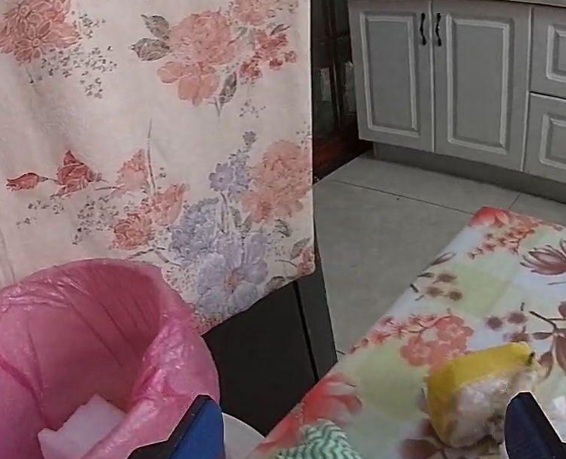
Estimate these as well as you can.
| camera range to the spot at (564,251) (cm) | 38.2 |
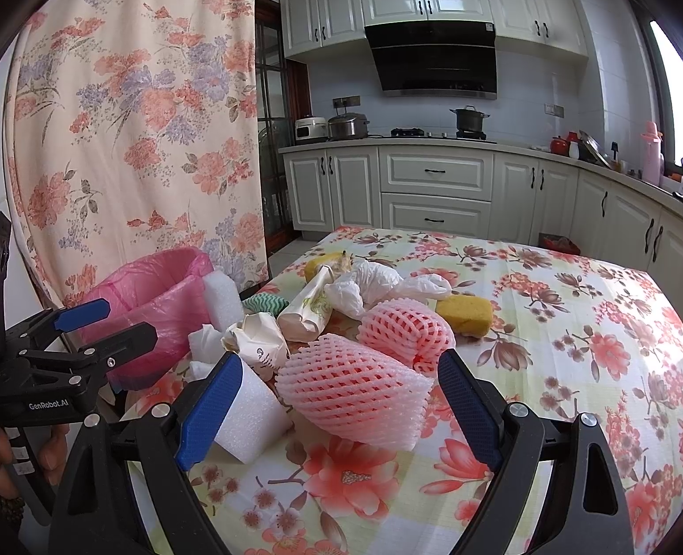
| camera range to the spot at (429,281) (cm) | 30.4 |
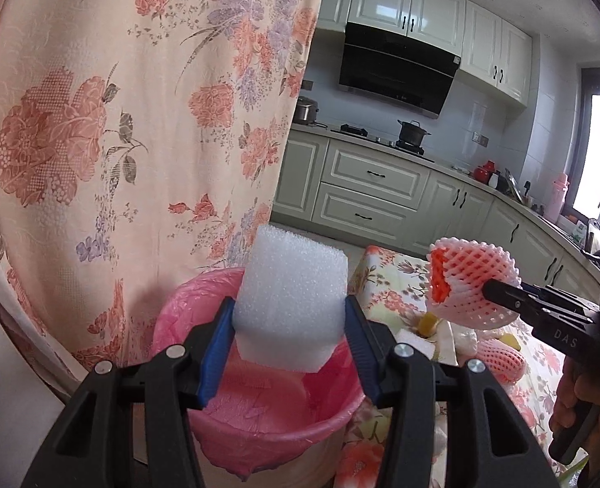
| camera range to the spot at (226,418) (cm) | 27.1 |
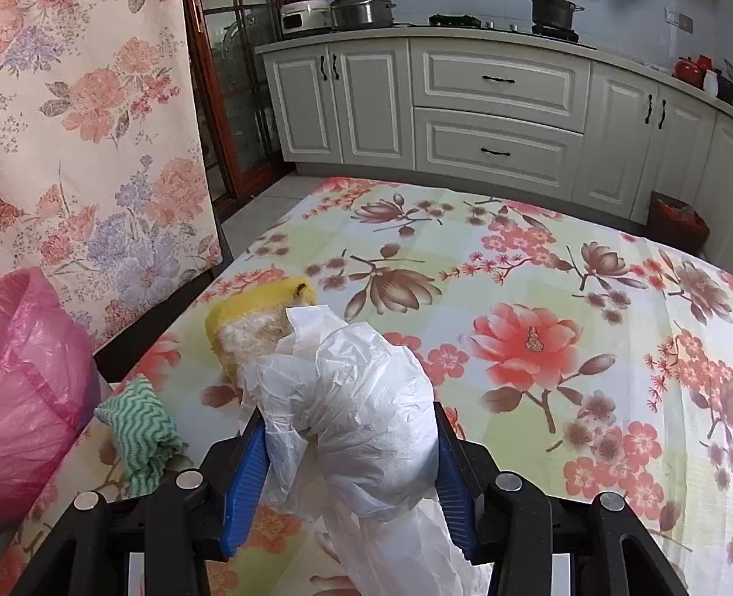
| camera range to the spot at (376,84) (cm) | 139.9 |
